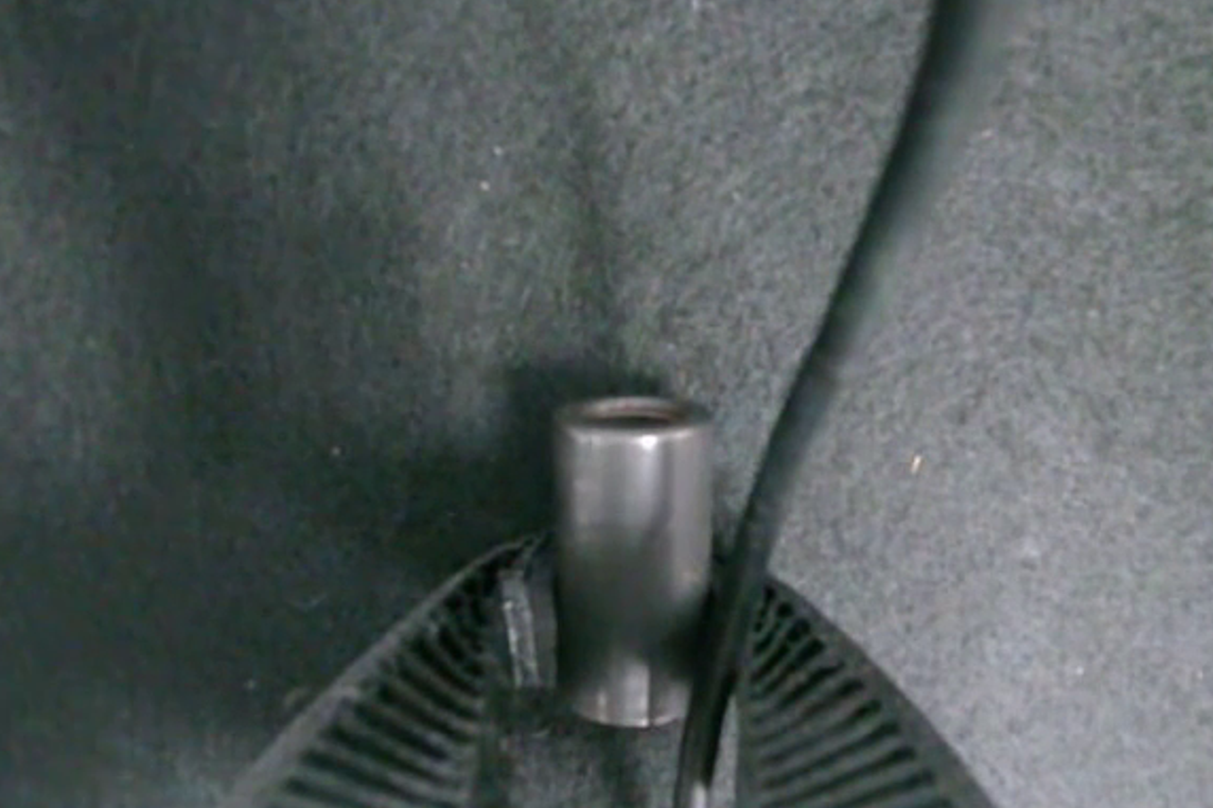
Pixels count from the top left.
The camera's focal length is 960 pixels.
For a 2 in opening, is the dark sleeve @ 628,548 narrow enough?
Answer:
Yes.
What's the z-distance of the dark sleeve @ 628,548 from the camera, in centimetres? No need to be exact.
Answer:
It's about 10 cm away.
